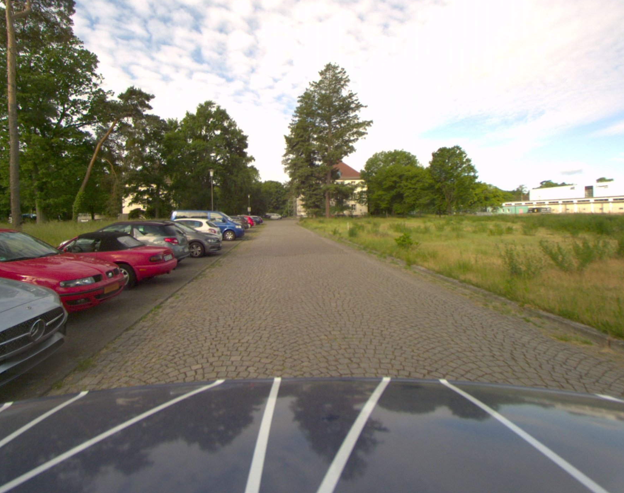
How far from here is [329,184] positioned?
57.0 metres

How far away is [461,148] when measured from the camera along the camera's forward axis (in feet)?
169

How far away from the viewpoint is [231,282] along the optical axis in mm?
8203

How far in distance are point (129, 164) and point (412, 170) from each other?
160ft

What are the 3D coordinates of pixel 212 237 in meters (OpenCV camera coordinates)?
(-4.11, -0.37, 12.86)

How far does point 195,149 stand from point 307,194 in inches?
1063

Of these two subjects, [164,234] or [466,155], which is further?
[466,155]

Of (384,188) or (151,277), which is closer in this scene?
(151,277)

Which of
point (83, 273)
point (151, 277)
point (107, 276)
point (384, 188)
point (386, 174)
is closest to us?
point (83, 273)

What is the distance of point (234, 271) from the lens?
379 inches

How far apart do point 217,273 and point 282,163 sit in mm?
57569

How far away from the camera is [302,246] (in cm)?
1611

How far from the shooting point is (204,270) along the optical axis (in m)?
9.96

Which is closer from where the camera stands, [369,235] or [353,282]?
[353,282]

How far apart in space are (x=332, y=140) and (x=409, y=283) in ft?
179

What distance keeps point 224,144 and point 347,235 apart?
5390cm

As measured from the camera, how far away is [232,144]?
2719 inches

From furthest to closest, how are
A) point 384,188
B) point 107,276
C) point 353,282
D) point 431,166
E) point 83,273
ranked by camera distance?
point 384,188 → point 431,166 → point 353,282 → point 107,276 → point 83,273

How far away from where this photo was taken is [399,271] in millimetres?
9766

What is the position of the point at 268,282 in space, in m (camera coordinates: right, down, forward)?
(-1.12, 0.88, 7.99)

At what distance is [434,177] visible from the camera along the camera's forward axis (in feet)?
169

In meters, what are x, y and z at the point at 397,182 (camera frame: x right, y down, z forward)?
(16.63, -12.86, 65.19)

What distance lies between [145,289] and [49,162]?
41739 millimetres
